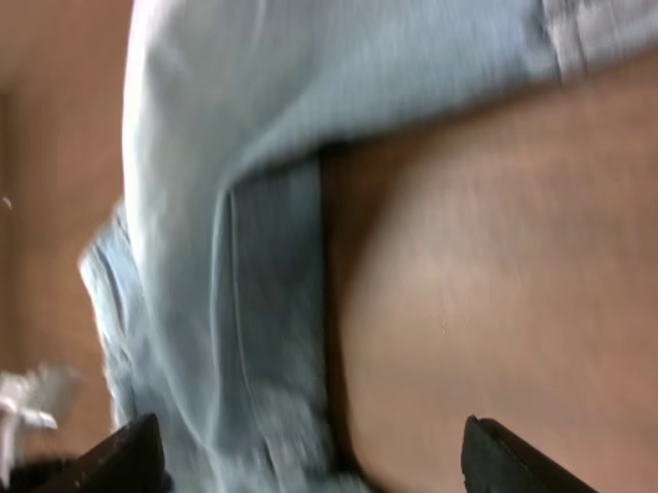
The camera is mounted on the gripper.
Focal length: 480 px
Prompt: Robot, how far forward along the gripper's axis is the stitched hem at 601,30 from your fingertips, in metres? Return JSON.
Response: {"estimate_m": 0.082}

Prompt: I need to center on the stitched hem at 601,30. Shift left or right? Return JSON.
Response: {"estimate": "right"}

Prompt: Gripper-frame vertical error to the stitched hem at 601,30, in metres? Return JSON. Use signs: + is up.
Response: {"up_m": 0.076}

